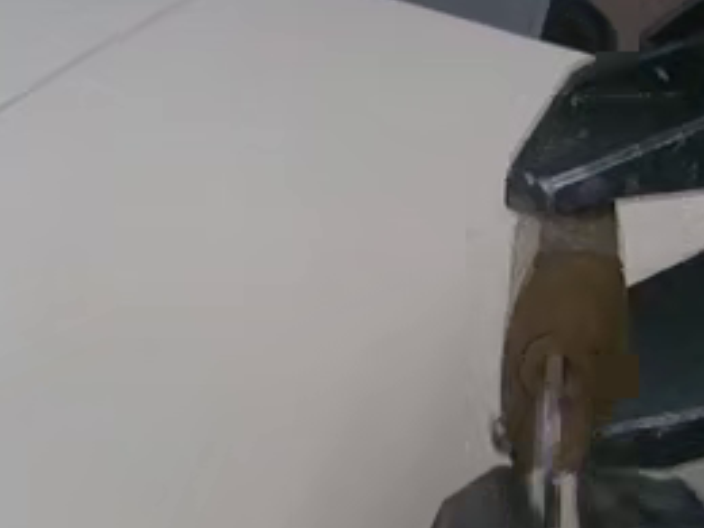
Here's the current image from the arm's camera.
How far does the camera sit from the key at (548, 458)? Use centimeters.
roughly 9.3 cm
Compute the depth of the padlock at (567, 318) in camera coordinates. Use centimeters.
roughly 9.8 cm
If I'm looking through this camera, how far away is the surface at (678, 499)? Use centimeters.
roughly 8.4 cm
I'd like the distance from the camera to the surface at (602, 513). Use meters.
roughly 0.083 m
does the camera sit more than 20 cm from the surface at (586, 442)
nope
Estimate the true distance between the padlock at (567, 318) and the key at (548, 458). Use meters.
roughly 0.014 m
